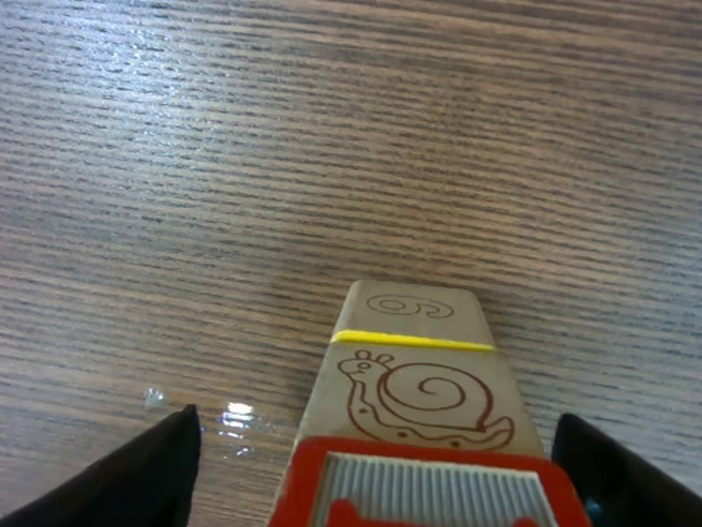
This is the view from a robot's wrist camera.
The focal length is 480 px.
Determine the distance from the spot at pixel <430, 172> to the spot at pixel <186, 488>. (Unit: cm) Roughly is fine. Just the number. 8
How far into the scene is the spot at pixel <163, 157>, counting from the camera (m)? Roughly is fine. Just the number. 0.11
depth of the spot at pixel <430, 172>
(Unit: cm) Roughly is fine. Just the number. 11
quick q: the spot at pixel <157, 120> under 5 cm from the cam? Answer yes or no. No
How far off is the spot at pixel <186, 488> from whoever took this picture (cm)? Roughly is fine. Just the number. 9
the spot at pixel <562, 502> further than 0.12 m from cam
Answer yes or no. No
